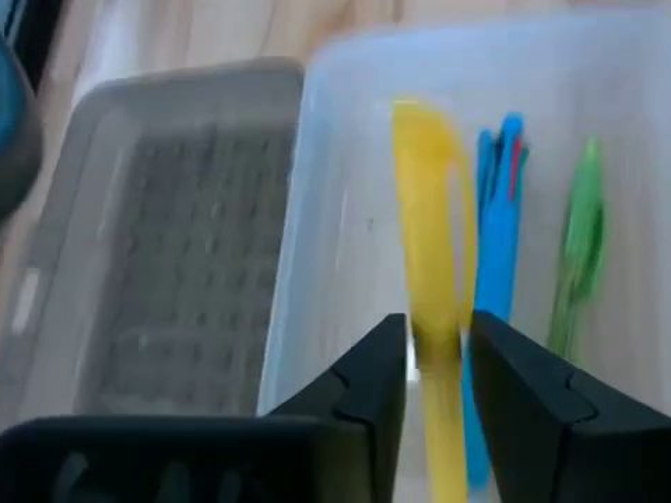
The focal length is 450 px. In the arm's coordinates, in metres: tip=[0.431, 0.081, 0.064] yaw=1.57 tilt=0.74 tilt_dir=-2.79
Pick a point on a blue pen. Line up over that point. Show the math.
Blue pen: pixel (498, 222)
Going straight down, the gripper lands at: (478, 363)
Error right in the image ≈ 0.012 m
Error up in the image ≈ 0.049 m
Image right, in the arm's axes = (cos(yaw), sin(yaw)) = (cos(1.57), sin(1.57)) = (0.001, 1.000)
Image up, in the arm's axes = (-sin(yaw), cos(yaw)) = (-1.000, 0.001)
Move = error right × image right + error up × image up = 0.012 × (0.001, 1.000) + 0.049 × (-1.000, 0.001) = (-0.049, 0.012) m
Target = tip + move = (0.431, 0.081) + (-0.049, 0.012) = (0.382, 0.093) m
Distance to move = √((-0.049)² + 0.012²) = 0.050 m
Lined up already (within 0.02 m)? 0.050 ≥ 0.02, so no
